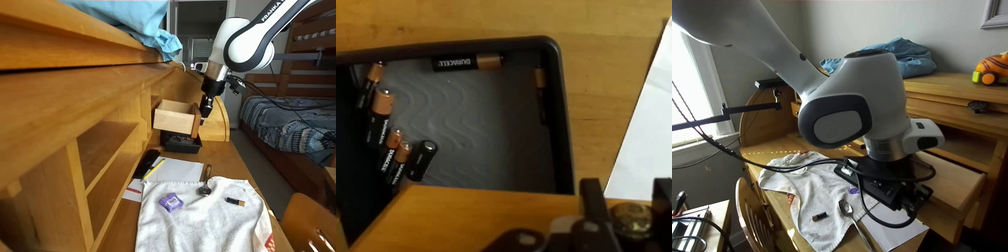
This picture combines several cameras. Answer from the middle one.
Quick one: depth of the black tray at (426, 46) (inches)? 10.6 in
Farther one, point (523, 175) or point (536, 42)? Point (523, 175)
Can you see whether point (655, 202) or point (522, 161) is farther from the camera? Point (522, 161)
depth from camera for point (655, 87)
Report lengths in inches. 12.1 in
